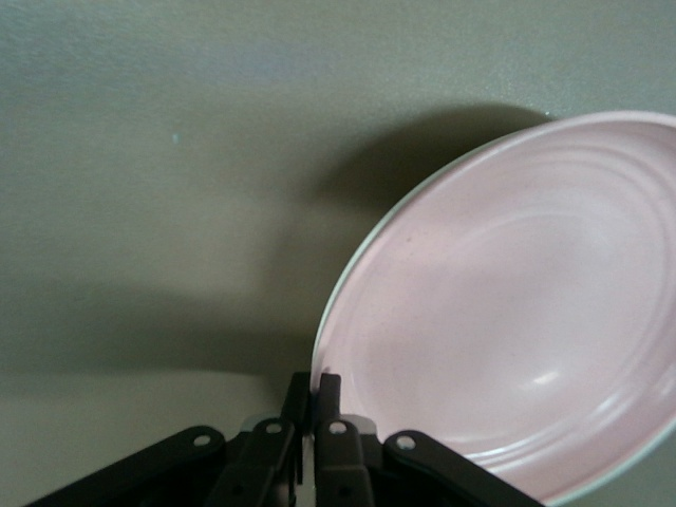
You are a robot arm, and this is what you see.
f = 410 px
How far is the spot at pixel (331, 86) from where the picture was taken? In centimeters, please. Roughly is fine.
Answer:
14
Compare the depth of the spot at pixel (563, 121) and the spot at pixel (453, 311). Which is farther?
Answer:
spot at pixel (453, 311)
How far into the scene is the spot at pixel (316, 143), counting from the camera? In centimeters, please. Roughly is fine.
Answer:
15
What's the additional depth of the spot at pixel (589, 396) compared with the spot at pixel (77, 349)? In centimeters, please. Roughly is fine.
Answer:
3
